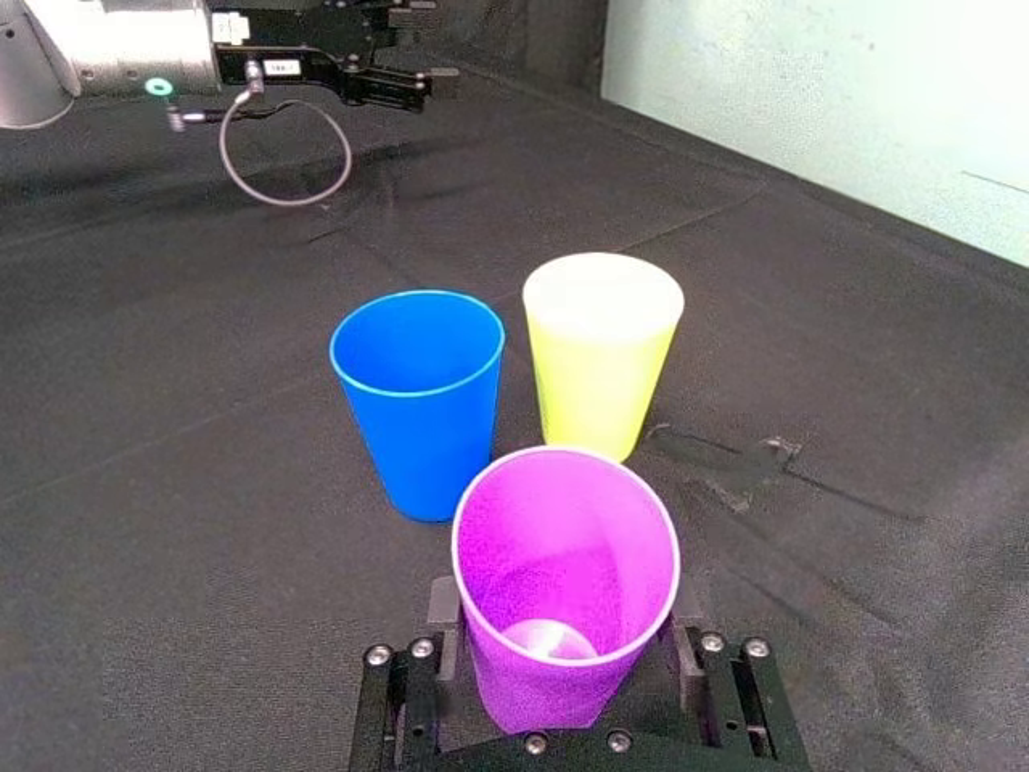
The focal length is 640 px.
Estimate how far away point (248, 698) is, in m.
0.217
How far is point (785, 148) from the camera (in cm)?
82.6
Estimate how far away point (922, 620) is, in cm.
23.9
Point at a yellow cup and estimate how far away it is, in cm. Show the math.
Pixel: (602, 312)
Endpoints: (531, 335), (662, 368)
Size in the image = √((662 − 531)² + (368 − 335)²) = 135 px
Actual size ≈ 5.4 cm
Distance from the camera = focal length × actual size ÷ size in the image = 640 × 5.4 ÷ 135 = 25.6 cm
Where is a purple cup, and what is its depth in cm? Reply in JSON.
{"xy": [566, 546], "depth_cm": 18.9}
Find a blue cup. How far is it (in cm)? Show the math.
Pixel: (415, 354)
Endpoints: (397, 508), (423, 292)
Size in the image = √((423 − 397)² + (508 − 292)²) = 218 px
Actual size ≈ 9.1 cm
Distance from the camera = focal length × actual size ÷ size in the image = 640 × 9.1 ÷ 218 = 26.7 cm
